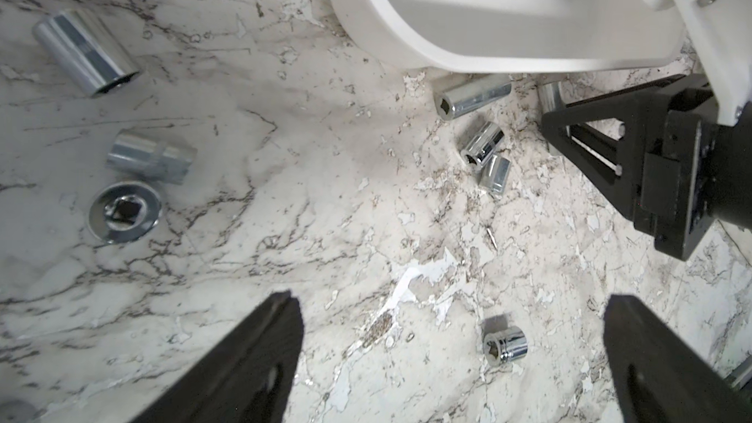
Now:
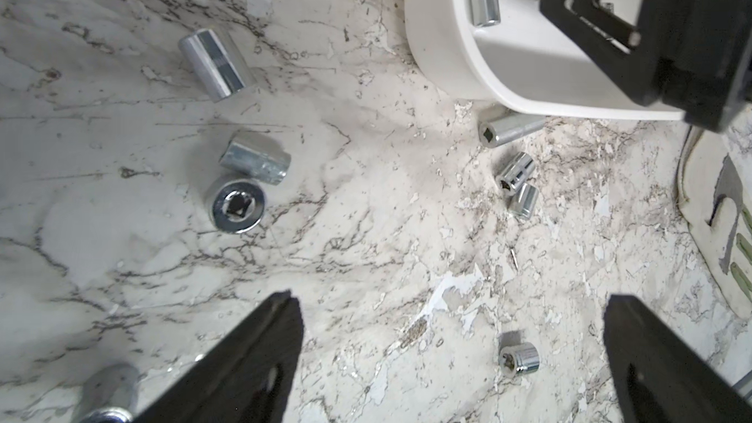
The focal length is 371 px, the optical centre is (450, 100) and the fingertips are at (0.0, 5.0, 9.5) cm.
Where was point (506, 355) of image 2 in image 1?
[490, 342]
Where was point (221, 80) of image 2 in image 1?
[90, 71]
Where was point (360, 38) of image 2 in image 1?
[277, 12]
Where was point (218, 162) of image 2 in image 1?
[105, 166]
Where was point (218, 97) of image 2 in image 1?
[90, 91]
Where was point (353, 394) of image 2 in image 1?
[309, 403]
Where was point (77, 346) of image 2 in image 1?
out of view
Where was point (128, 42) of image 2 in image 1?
out of view
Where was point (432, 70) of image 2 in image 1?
[367, 41]
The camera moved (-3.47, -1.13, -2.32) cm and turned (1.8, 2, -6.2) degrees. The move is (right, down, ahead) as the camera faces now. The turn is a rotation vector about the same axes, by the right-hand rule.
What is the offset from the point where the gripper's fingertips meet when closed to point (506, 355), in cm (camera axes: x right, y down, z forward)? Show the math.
Same point in image 1: (490, 342)
Lens distortion: small
Corrected for the turn = (490, 342) rotated by (-1.8, -2, 6.2) degrees = (450, 361)
Shift in x = 450 - 506 = -56 px
Pixels from centre = 450 - 450 = 0 px
Depth = (focal length * move right - pixels from centre * move ahead) / shift = (371 * (-3.47) - 0 * (-2.32)) / (-56) = (-1287.37 - 0) / (-56) = -1287.37 / (-56) = 23.0 cm
Right of the camera ≈ 3.5 cm
Down from the camera ≈ 14.8 cm
Offset = (right, down, depth) - fingertips = (3.5, 14.8, 23.0) - (0.0, 5.0, 9.5) = (3.5, 9.8, 13.5) cm
Is that point where the fingertips would close? no
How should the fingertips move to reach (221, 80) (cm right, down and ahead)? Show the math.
Same point in image 1: (90, 71)
Lens distortion: small
Corrected for the turn = (90, 71) rotated by (-1.8, -2, 6.2) degrees = (70, 41)
Shift in x = 70 - 221 = -151 px
Pixels from centre = 70 - 450 = -380 px
Depth = (focal length * move right - pixels from centre * move ahead) / shift = (371 * (-3.47) - (-380) * (-2.32)) / (-151) = (-1287.37 - 881.6) / (-151) = -2168.97 / (-151) = 14.4 cm
Right of the camera = (x - centre x) * depth / focal length = (221 - 450) * 14.4 / 371 = -8.9 cm
Down from the camera = (y - centre y) * depth / focal length = (80 - 100) * 14.4 / 371 = -0.8 cm
Offset = (right, down, depth) - fingertips = (-8.9, -0.8, 14.4) - (0.0, 5.0, 9.5) = (-8.9, -5.8, 4.9) cm
Is that point where the fingertips would close? no
